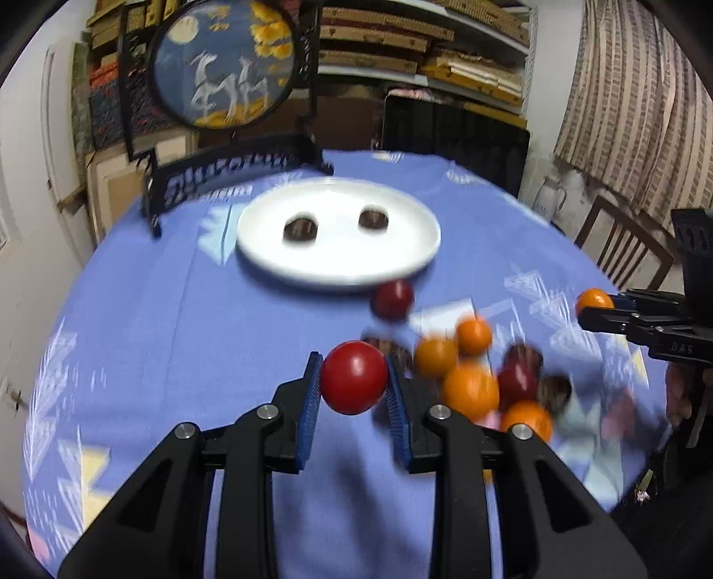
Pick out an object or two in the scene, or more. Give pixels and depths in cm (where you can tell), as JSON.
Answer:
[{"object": "white plate", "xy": [338, 262], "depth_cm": 31.4}, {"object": "round painted screen", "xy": [225, 67]}, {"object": "red tomato", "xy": [354, 376], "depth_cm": 10.4}, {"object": "single dark red fruit", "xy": [393, 299], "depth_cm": 24.3}]

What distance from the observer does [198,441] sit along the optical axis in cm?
6.2

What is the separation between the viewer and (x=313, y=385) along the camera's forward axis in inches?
3.93

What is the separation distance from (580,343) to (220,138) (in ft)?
4.50

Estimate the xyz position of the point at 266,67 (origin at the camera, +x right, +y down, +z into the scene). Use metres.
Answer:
(-0.164, -0.430, 0.369)

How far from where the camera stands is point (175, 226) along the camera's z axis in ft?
1.20

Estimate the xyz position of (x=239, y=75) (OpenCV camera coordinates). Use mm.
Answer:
(-205, -394, 347)

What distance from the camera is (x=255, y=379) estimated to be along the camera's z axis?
0.20 meters

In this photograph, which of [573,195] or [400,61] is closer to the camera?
[400,61]

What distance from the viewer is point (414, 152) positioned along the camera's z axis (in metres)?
1.22

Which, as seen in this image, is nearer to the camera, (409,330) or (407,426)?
(407,426)

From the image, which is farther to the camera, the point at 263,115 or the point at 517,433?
the point at 263,115

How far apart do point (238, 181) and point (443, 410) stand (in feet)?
1.82

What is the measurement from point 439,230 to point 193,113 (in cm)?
44.4

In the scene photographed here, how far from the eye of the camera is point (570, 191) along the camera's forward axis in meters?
1.14

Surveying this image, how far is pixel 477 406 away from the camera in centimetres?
16.4

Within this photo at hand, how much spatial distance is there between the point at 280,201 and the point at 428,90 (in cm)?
132.3

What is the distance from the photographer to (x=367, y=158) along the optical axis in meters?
0.68
